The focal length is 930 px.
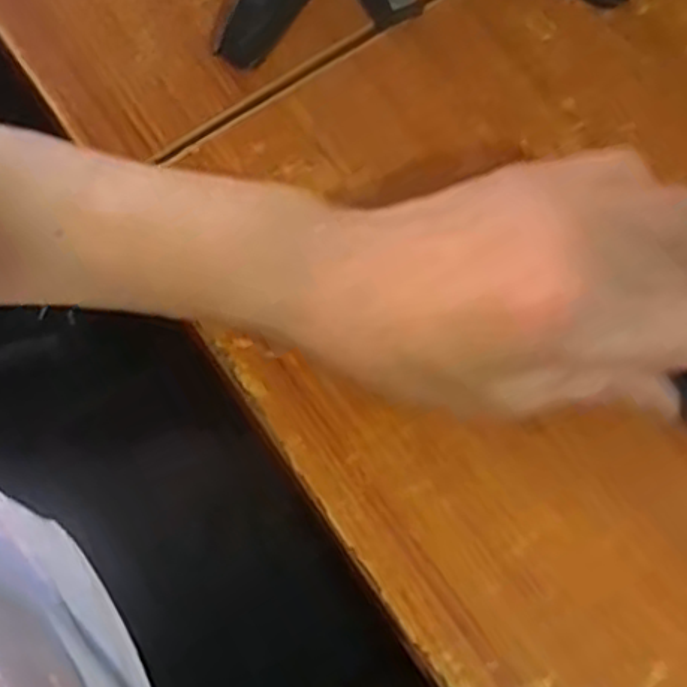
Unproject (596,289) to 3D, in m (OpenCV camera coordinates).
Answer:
(0.073, -0.017, 0.283)

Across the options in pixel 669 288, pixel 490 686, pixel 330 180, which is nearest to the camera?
pixel 669 288

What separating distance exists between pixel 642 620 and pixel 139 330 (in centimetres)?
41.1

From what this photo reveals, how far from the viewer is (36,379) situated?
660 mm

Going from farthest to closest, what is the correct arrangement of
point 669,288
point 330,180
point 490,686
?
point 330,180 > point 490,686 > point 669,288

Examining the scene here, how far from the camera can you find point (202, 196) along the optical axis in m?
0.307

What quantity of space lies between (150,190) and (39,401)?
39.2cm

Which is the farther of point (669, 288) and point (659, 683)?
point (659, 683)

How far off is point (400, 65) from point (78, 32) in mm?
141

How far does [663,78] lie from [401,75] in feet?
0.361

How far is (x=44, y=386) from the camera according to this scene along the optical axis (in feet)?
2.153

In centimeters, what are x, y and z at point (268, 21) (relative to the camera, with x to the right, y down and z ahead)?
(-3.1, -13.5, 38.0)

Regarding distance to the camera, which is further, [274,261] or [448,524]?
[448,524]

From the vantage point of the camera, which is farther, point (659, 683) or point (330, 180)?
point (330, 180)

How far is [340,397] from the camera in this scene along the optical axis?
0.355 m

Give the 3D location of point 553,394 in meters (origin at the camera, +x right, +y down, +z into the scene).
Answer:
(0.067, 0.016, 0.314)

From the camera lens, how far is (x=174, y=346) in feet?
2.125

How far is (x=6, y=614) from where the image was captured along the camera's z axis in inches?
12.63

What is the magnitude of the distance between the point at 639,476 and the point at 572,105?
0.154 m

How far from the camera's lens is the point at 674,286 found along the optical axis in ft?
0.960

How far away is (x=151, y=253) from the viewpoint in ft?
0.974

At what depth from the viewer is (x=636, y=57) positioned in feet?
1.337

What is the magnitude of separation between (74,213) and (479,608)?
0.194 metres
